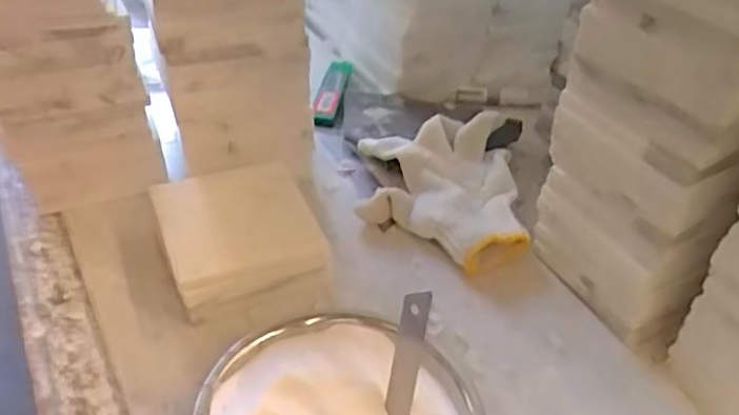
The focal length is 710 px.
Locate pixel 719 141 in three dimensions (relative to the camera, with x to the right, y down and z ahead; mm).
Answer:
(187, -35, 378)

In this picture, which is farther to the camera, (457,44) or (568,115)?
(457,44)

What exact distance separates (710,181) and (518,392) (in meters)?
0.171

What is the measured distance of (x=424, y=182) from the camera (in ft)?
1.837

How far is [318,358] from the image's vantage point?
407mm

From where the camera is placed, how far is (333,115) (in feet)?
2.145

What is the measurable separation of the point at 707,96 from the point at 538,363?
0.648 feet

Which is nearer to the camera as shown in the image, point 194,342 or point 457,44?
point 194,342

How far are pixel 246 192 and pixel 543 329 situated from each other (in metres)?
0.234

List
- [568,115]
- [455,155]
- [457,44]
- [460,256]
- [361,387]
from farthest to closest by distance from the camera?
[457,44], [455,155], [460,256], [568,115], [361,387]

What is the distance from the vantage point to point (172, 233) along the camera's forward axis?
47.4 centimetres

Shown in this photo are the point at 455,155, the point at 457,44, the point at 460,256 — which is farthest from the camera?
the point at 457,44

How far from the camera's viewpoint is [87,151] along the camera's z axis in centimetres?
51.9

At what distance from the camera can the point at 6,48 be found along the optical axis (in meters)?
0.438

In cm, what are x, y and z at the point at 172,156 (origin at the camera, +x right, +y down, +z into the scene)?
(-17.8, -4.6, 63.4)

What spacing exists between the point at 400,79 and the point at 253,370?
0.373m

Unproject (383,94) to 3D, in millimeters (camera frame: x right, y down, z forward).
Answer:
(14, -109, 680)

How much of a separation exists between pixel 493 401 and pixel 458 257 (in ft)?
0.368

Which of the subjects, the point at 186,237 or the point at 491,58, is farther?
the point at 491,58

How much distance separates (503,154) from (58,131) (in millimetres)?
347

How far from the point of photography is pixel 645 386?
457 mm

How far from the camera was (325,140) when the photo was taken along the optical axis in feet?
2.090

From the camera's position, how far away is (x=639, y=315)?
0.476 meters
